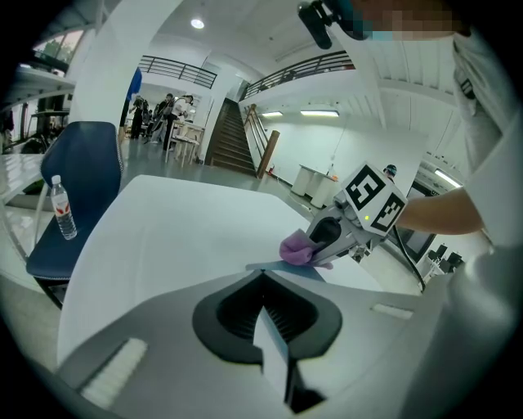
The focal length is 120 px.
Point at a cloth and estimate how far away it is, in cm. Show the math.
Location: (298, 247)
Edges: (290, 263), (305, 233)
Span in the image = √((305 - 290)² + (263 - 233)²) = 34 px
True span ≈ 6.0 cm
Depth = focal length × true span / span in the image = 120 × 6.0 / 34 = 21.2 cm
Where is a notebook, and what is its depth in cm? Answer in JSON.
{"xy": [286, 268], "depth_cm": 21.8}
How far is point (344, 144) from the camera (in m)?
2.41
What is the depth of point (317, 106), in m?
2.59
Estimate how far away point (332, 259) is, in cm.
19.9
